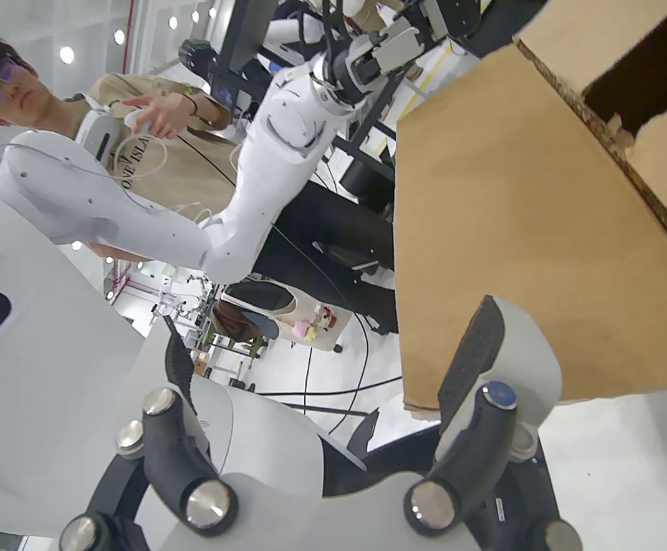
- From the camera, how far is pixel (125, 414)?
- 8.0 centimetres
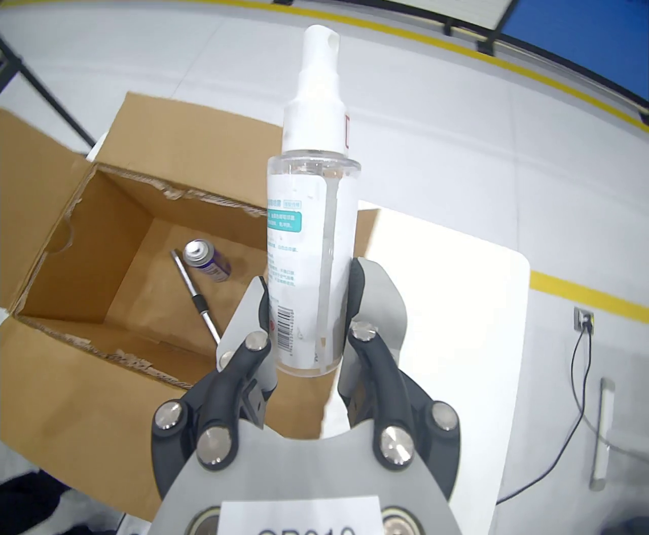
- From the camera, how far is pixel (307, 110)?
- 9.5 centimetres
